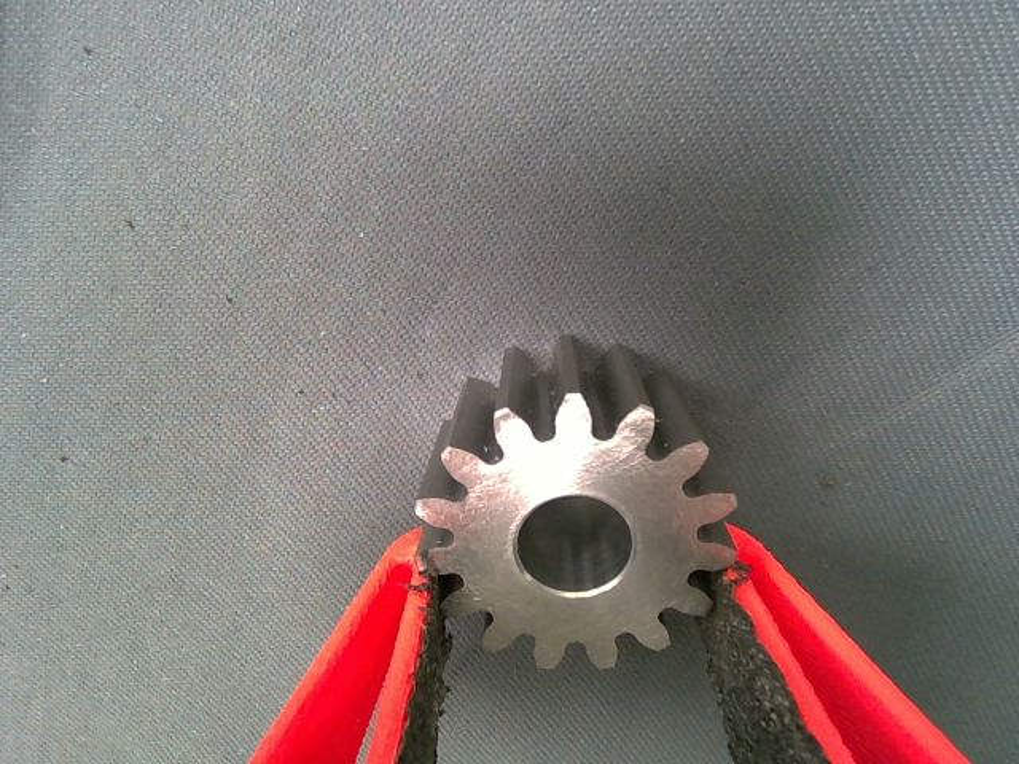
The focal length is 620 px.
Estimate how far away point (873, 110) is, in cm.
8.2
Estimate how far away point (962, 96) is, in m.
0.08
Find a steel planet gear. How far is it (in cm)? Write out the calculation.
Location: (561, 468)
Edge pixels: (448, 574), (697, 438)
Apparent size = sqrt((697 - 448)^2 + (574 - 438)^2) = 284 px
True size ≈ 3.6 cm
Distance = focal length * true size / apparent size = 620 * 3.6 / 284 = 7.9 cm
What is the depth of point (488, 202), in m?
0.09
